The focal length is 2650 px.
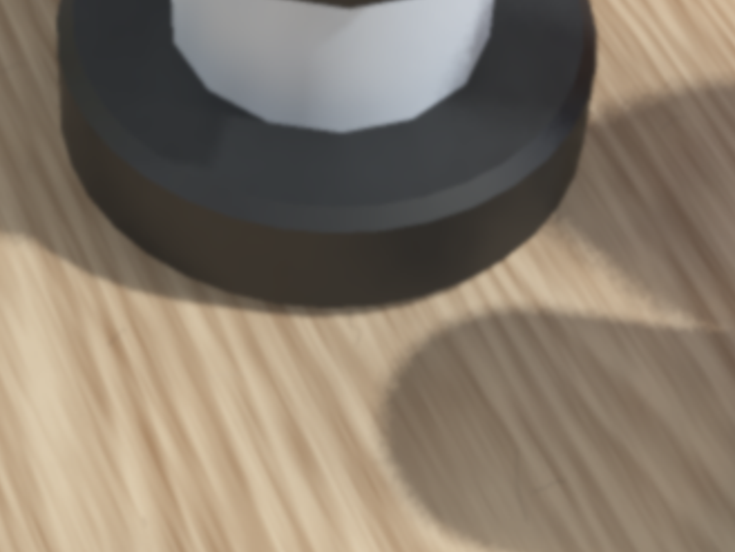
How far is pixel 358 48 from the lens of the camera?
0.582 metres

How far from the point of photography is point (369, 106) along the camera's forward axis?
0.599 meters

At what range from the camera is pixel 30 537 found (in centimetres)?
57.2

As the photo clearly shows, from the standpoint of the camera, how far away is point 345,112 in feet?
1.962

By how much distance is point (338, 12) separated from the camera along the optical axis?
1.881ft

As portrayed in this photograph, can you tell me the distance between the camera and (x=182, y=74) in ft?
2.005
